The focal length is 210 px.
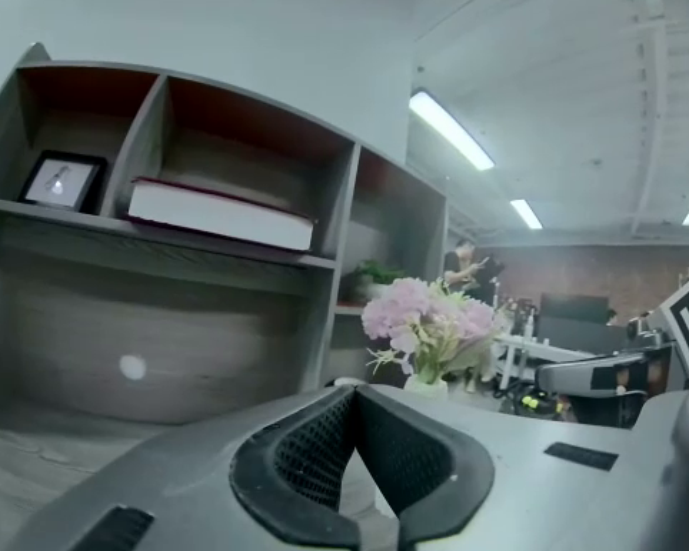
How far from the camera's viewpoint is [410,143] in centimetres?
271.7

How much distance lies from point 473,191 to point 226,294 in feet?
13.113

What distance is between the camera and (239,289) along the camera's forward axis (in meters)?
0.367

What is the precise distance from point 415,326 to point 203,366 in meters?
0.374

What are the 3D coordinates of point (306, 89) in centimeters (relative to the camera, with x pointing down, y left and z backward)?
(-45.4, 9.3, -42.8)

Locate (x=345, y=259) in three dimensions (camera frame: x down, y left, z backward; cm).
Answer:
(-3.7, -0.2, -48.7)

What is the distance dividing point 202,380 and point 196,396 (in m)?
0.036

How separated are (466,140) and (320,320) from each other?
242.5 centimetres

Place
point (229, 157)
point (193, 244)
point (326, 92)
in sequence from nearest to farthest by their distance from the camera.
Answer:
point (193, 244) < point (229, 157) < point (326, 92)

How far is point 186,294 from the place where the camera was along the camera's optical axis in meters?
0.322

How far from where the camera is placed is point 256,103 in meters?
0.283

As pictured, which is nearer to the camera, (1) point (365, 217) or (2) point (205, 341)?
(2) point (205, 341)

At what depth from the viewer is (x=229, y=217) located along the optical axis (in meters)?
0.236

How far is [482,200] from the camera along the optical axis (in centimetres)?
329.4

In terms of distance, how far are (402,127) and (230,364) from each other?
2.553 ft

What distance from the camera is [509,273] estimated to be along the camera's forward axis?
12.005 ft

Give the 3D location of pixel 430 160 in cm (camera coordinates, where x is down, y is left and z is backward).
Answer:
(-179.2, -132.9, -298.8)

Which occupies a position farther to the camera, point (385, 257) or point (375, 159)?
point (385, 257)

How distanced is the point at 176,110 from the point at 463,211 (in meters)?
4.345

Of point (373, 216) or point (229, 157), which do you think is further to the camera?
point (373, 216)

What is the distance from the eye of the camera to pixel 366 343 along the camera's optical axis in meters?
0.522

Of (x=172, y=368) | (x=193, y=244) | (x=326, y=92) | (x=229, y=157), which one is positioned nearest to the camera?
(x=193, y=244)

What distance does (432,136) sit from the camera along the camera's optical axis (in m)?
2.466
